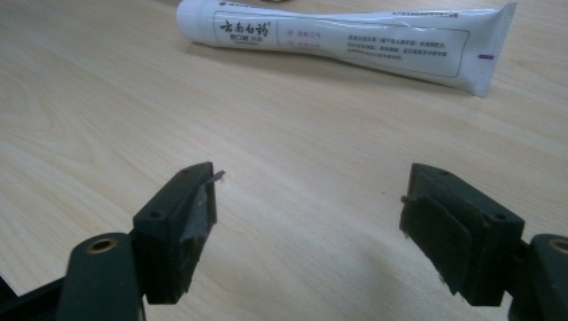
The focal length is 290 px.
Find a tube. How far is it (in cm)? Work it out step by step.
Position in the image: (342, 40)
Edge pixels: (222, 47), (501, 50)
Size in the image = sqrt((501 - 222)^2 + (50 - 47)^2) = 279 px
Actual size: about 16.6 cm
Depth = focal length * actual size / size in the image = 290 * 16.6 / 279 = 17.3 cm
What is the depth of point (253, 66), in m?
0.196
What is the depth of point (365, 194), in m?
0.140
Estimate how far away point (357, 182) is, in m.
0.144
